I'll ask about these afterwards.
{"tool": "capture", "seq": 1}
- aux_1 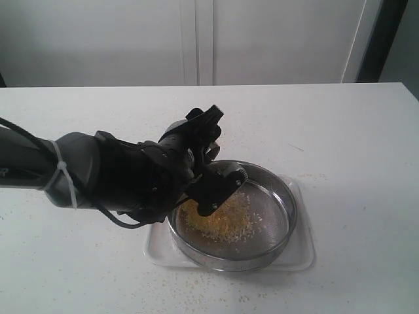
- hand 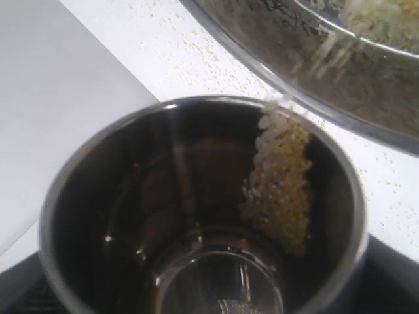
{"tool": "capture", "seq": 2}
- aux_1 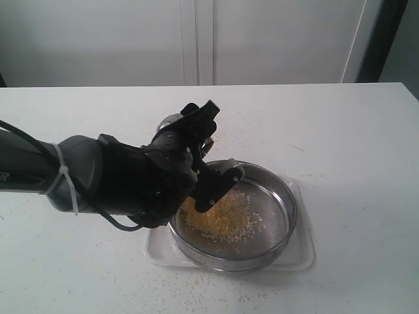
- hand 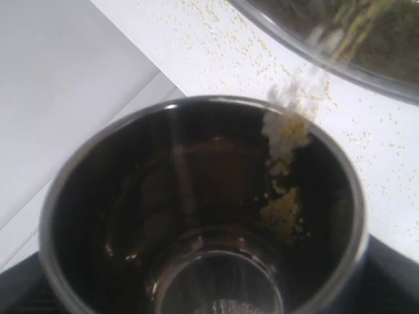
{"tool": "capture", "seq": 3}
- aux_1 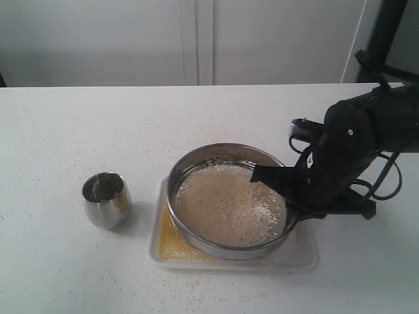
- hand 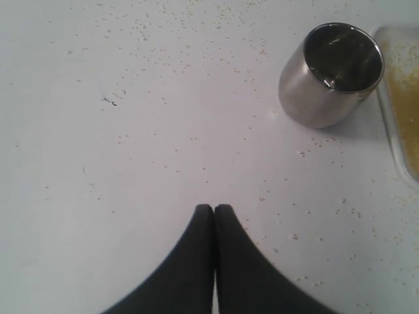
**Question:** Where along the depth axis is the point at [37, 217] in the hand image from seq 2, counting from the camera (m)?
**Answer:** approx. 0.788 metres

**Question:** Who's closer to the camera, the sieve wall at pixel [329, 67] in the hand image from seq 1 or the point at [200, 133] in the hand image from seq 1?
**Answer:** the point at [200, 133] in the hand image from seq 1

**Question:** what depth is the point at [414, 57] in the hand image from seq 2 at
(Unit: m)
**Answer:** approx. 0.111 metres

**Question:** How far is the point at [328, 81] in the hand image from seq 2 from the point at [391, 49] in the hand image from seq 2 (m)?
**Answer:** approx. 0.109 metres

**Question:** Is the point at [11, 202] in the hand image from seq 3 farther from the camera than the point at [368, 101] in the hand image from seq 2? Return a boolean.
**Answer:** true

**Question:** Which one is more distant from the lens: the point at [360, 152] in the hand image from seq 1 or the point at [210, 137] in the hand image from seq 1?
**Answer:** the point at [360, 152] in the hand image from seq 1

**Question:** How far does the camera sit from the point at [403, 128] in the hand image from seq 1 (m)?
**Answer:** approx. 0.111 metres

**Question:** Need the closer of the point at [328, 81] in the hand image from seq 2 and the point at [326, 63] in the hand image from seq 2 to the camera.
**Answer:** the point at [326, 63] in the hand image from seq 2

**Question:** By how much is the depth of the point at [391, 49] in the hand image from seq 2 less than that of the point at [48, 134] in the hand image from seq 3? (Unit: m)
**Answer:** 0.167 metres

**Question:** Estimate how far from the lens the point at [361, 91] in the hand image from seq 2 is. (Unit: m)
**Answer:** approx. 0.209 metres

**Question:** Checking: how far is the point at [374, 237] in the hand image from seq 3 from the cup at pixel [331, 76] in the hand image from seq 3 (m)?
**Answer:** approx. 0.147 metres

